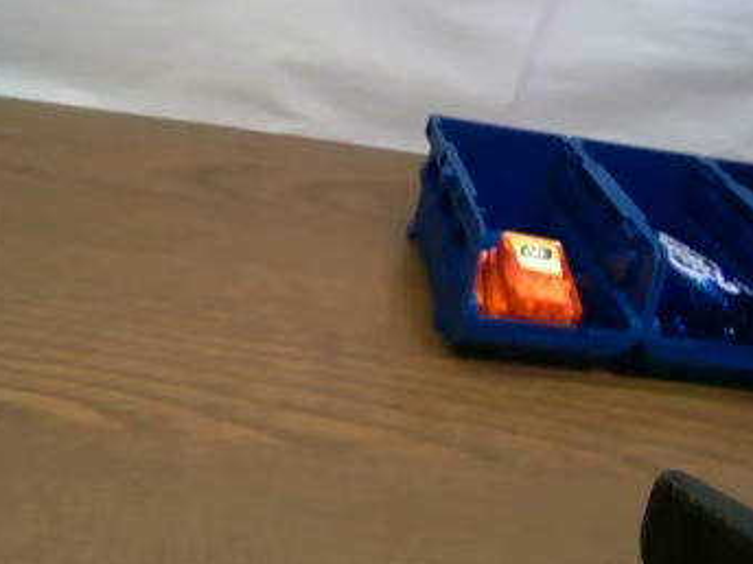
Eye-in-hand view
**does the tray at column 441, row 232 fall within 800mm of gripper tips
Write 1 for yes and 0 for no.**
1

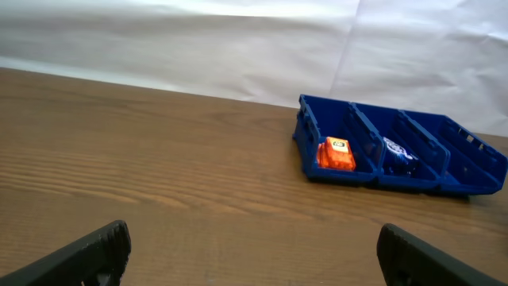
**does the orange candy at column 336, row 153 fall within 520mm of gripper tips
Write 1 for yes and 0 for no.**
1

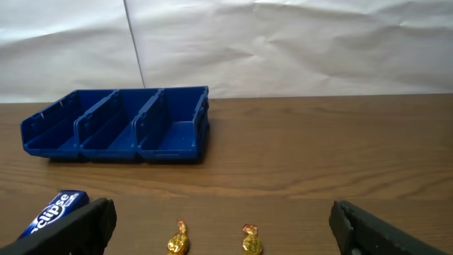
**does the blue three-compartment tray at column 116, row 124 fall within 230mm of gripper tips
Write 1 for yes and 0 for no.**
0

